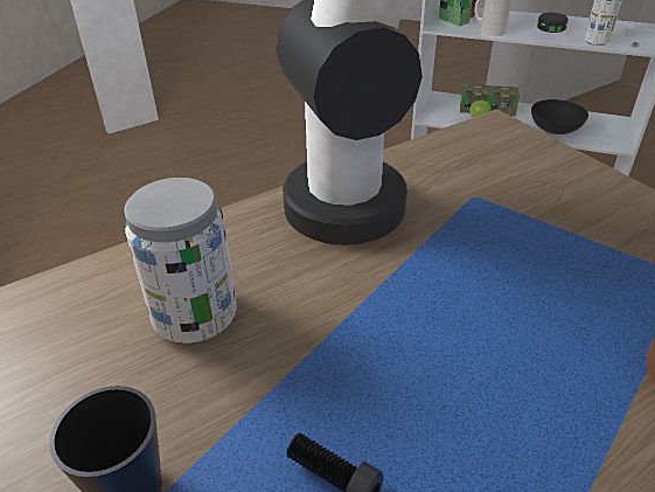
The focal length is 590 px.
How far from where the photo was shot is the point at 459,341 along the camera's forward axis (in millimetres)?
536

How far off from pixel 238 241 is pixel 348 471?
12.06 inches

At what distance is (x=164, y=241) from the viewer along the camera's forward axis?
0.459 meters

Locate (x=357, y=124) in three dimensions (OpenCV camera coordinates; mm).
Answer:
(29, -115, 559)

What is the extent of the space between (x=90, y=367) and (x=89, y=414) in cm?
12.0

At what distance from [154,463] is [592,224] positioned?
0.517m

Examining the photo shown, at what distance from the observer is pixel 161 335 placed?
53.5cm

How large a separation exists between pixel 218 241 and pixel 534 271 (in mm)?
322

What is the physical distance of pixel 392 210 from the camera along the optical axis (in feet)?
2.087

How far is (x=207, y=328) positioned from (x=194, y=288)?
52mm

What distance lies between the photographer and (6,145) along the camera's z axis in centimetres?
257.4

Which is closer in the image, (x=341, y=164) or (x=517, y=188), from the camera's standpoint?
(x=341, y=164)

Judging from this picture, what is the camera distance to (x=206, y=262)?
0.484 m

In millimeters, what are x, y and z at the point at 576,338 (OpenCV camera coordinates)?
(222, 82, 537)

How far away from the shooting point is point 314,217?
0.627 meters

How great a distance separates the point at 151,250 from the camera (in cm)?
46.3

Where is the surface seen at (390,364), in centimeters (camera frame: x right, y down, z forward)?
(5.4, 10.2, 51.7)

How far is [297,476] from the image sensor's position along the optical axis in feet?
1.437

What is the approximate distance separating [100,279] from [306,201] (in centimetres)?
23.0
